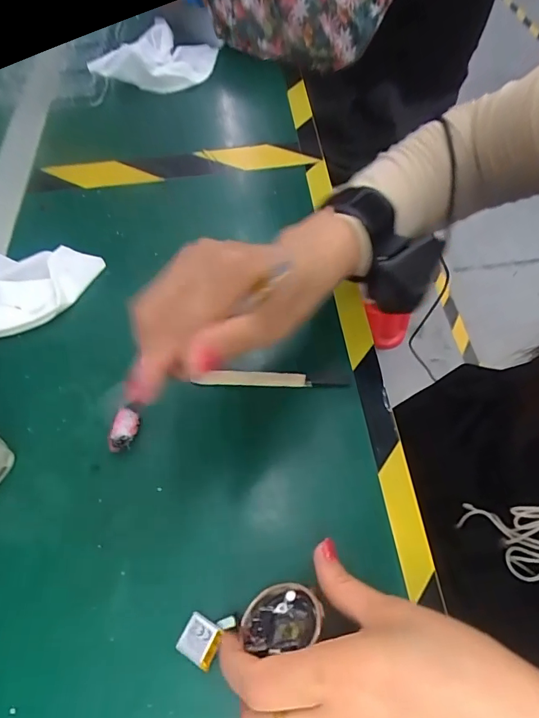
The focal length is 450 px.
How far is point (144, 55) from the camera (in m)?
0.518
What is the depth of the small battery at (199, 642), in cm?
23.2
